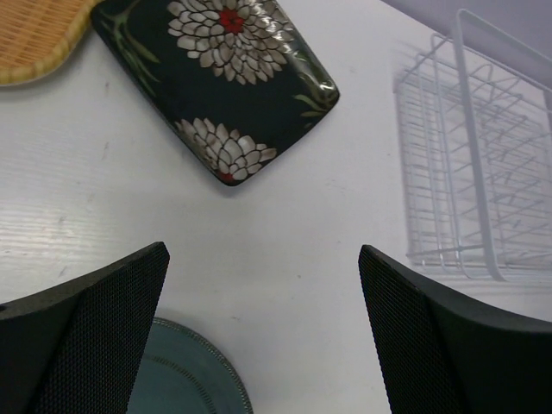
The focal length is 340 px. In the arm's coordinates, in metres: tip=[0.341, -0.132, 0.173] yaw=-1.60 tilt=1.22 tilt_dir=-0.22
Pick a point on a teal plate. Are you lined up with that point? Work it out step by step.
Teal plate: pixel (186, 377)
Spot straight below the gripper: (180, 276)
Offset right in the image ≈ 0.010 m
Offset up in the image ≈ -0.079 m
Image right, in the arm's axes = (cos(yaw), sin(yaw)) = (cos(-1.60), sin(-1.60)) = (-0.029, -1.000)
Image up, in the arm's axes = (-sin(yaw), cos(yaw)) = (1.000, -0.029)
Move = offset right * image right + offset up * image up = 0.010 * (-0.029, -1.000) + (-0.079) * (1.000, -0.029) = (-0.079, -0.008) m
Target = tip + move = (0.341, -0.132) + (-0.079, -0.008) = (0.262, -0.140) m
Distance to move = sqrt((-0.079)^2 + (-0.008)^2) = 0.079 m
Lined up (within 0.02 m)? 0.079 >= 0.02, so no
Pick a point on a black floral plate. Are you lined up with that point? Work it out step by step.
Black floral plate: pixel (233, 77)
Spot straight below the gripper: (180, 276)
Offset right in the image ≈ 0.030 m
Offset up in the image ≈ 0.200 m
Image right, in the arm's axes = (cos(yaw), sin(yaw)) = (cos(-1.60), sin(-1.60)) = (-0.029, -1.000)
Image up, in the arm's axes = (-sin(yaw), cos(yaw)) = (1.000, -0.029)
Move = offset right * image right + offset up * image up = 0.030 * (-0.029, -1.000) + 0.200 * (1.000, -0.029) = (0.199, -0.036) m
Target = tip + move = (0.341, -0.132) + (0.199, -0.036) = (0.540, -0.168) m
Distance to move = sqrt(0.199^2 + (-0.036)^2) = 0.202 m
Lined up (within 0.02 m)? 0.202 >= 0.02, so no
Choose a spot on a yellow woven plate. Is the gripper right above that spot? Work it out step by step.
Yellow woven plate: pixel (40, 30)
Spot straight below the gripper: (180, 276)
Offset right in the image ≈ -0.131 m
Offset up in the image ≈ 0.177 m
Image right, in the arm's axes = (cos(yaw), sin(yaw)) = (cos(-1.60), sin(-1.60)) = (-0.029, -1.000)
Image up, in the arm's axes = (-sin(yaw), cos(yaw)) = (1.000, -0.029)
Move = offset right * image right + offset up * image up = -0.131 * (-0.029, -1.000) + 0.177 * (1.000, -0.029) = (0.181, 0.126) m
Target = tip + move = (0.341, -0.132) + (0.181, 0.126) = (0.522, -0.006) m
Distance to move = sqrt(0.181^2 + 0.126^2) = 0.221 m
Lined up (within 0.02 m)? 0.221 >= 0.02, so no
